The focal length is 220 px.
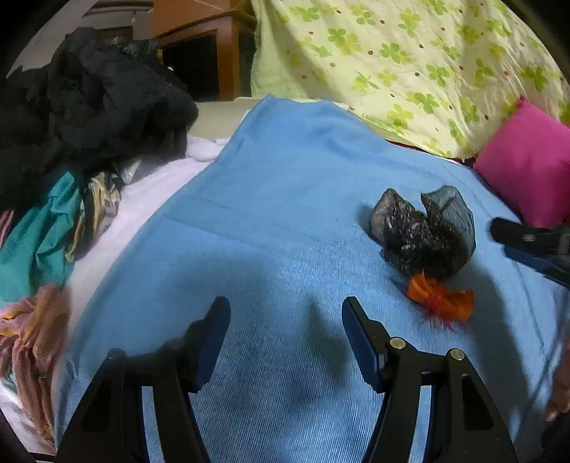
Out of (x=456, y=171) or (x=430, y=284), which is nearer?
(x=430, y=284)

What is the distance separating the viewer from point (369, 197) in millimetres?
282

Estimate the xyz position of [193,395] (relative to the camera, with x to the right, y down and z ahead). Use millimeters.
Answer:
(-62, 104, 114)

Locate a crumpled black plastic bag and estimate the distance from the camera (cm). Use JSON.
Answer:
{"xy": [424, 231], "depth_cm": 17.7}

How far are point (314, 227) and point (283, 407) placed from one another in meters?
0.177

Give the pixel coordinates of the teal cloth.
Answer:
(39,242)

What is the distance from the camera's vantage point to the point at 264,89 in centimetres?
72.8

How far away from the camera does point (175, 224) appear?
0.234m

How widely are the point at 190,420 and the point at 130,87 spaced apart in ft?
1.359

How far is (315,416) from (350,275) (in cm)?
12.3

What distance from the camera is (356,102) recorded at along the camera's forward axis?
56.2cm

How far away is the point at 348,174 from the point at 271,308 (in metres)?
0.258

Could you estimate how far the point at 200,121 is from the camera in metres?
0.484

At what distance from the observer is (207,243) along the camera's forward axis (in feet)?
0.698

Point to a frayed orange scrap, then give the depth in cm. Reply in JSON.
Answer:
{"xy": [441, 299], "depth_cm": 14.8}

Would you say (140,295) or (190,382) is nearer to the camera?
(190,382)

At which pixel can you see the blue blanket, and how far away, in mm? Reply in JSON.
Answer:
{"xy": [285, 199], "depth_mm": 271}

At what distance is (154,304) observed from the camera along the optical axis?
0.533 ft

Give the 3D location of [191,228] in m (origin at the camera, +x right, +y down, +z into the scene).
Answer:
(-0.104, -0.018, 0.230)

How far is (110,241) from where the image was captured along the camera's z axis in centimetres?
23.0

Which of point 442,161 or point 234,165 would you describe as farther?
point 442,161
